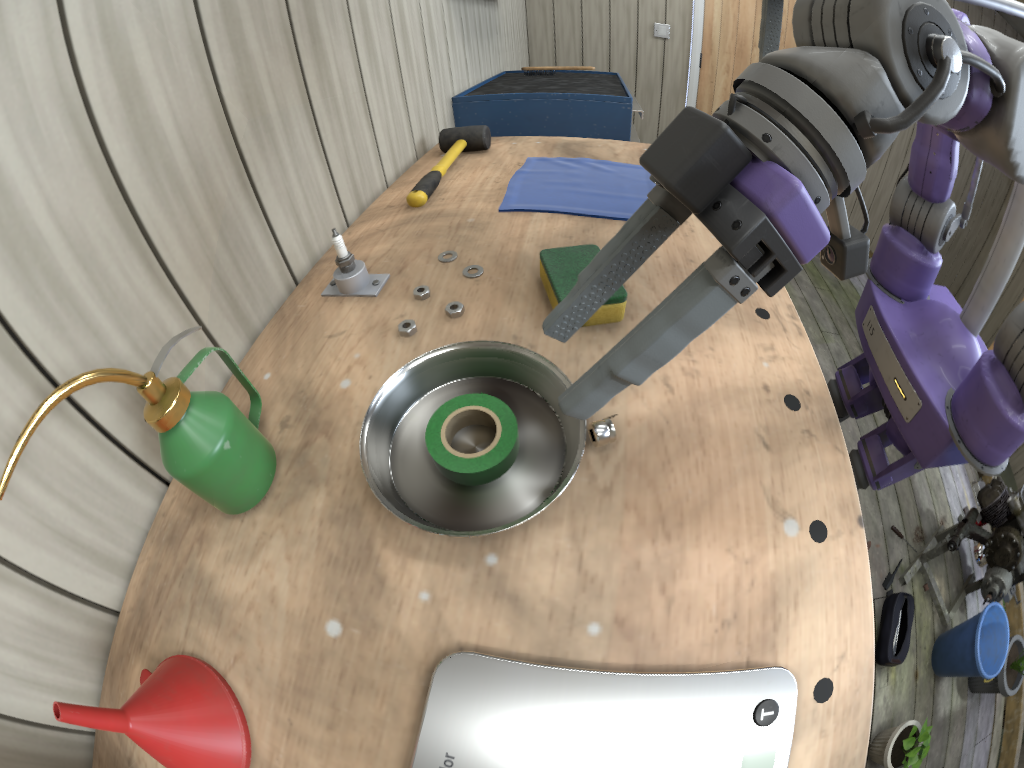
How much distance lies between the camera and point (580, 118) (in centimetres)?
81.0

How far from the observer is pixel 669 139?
0.410 ft

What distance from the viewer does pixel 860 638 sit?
15.4 centimetres

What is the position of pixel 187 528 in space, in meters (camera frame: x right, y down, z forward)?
(-0.285, 0.127, 0.242)

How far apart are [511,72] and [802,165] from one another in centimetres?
162.6

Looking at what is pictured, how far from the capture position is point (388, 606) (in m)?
0.213

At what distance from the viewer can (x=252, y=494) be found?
0.817 feet

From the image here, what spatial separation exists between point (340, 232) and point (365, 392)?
13.37 inches

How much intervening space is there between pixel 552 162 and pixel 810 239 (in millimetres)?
632

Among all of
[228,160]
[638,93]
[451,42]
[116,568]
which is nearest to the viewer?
[116,568]

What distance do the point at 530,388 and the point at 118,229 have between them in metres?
0.385

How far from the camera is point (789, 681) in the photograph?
141 mm

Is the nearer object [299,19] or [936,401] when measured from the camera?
[299,19]

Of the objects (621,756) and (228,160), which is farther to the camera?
(228,160)

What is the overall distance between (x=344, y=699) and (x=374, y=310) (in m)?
0.358

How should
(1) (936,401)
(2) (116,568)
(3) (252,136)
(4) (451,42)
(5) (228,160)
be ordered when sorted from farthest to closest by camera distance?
(4) (451,42) → (1) (936,401) → (3) (252,136) → (5) (228,160) → (2) (116,568)

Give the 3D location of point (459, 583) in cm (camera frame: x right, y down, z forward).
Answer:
(-3.3, 12.5, 22.2)

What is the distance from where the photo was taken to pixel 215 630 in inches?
7.50

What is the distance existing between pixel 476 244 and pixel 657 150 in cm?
35.8

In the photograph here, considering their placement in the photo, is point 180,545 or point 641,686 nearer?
point 641,686

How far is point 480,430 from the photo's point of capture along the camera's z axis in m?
0.280

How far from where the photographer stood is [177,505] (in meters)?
0.256

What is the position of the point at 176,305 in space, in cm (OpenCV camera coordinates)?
(-32.1, -7.5, 27.1)
